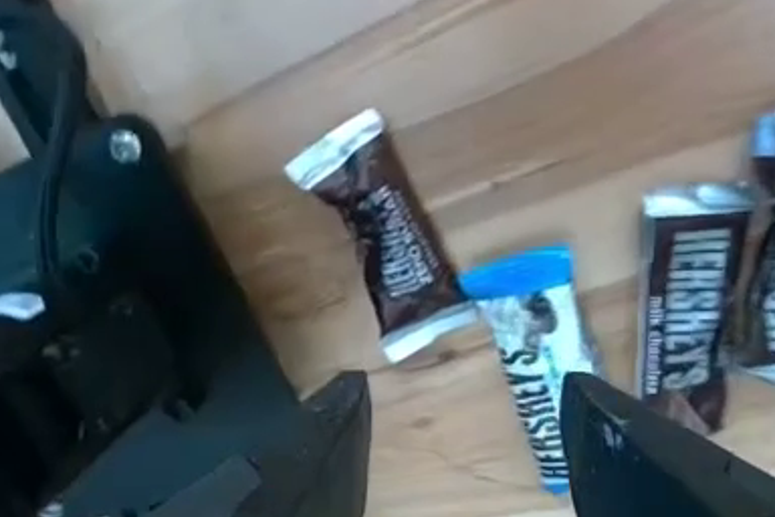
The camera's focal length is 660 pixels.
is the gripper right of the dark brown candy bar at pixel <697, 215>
No.

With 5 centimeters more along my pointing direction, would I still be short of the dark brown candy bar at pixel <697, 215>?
Yes.

